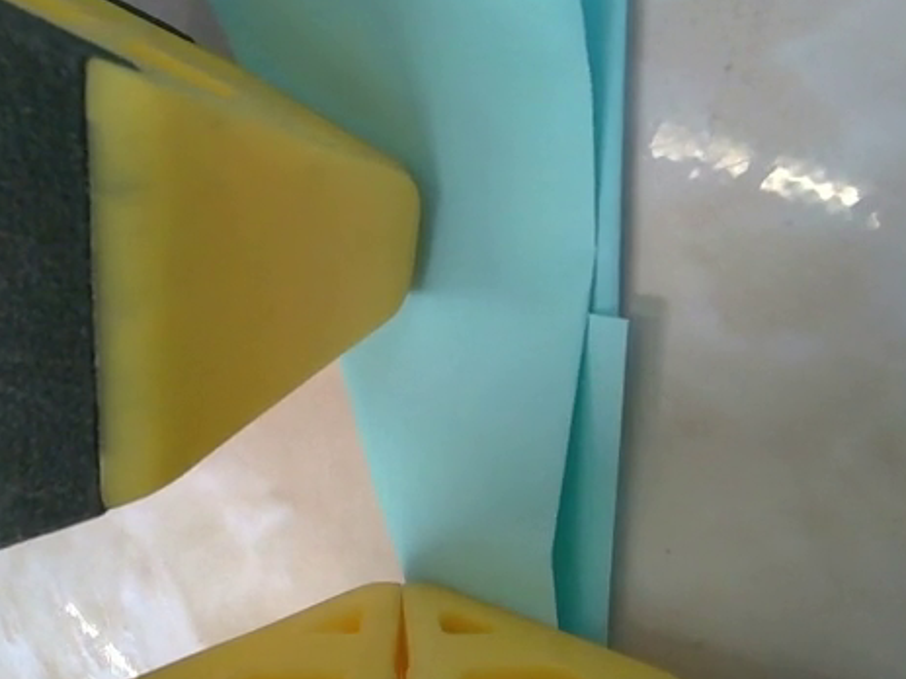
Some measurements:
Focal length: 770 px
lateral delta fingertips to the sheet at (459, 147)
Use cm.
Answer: 0.5 cm right
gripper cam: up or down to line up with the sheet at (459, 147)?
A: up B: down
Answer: A
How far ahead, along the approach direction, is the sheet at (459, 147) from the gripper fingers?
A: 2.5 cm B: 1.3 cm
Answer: B
